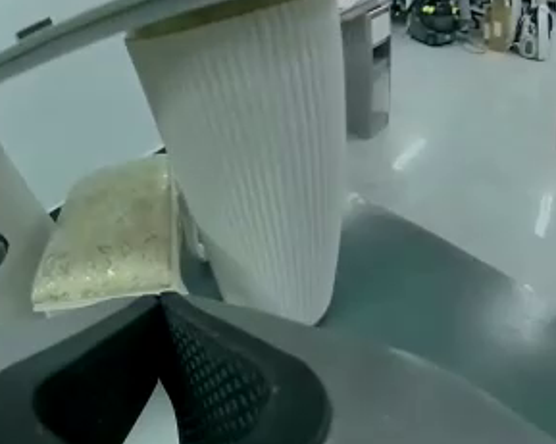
**Question:** Along the viewing direction, how far away is the spot at (333, 170), in centimeters? Reply in plain English.
**Answer:** Roughly 41.6 cm from the viewpoint.

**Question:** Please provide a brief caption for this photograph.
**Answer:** Gripper view of a ridged white object indoors

**Question:** How much more distant than the spot at (83, 85) is the spot at (353, 185), in centimeters? Reply in plain English.
**Answer:** That's about 73.9 cm.

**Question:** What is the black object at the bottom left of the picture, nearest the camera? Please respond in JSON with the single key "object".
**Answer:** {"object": "gripper"}

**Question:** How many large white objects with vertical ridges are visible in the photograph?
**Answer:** There is one large white object with vertical ridges.

**Question:** The spot at (83, 85) and the spot at pixel (108, 229): distance, in centimeters? Reply in plain English.
**Answer:** 79.1 cm or so.

**Question:** I need to know if the spot at pixel (108, 229) is closer than 70 cm to the camera. Write 1 for yes and 0 for no.
**Answer:** 1

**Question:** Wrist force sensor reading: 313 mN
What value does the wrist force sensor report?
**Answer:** The wrist force sensor reports 313 mN.

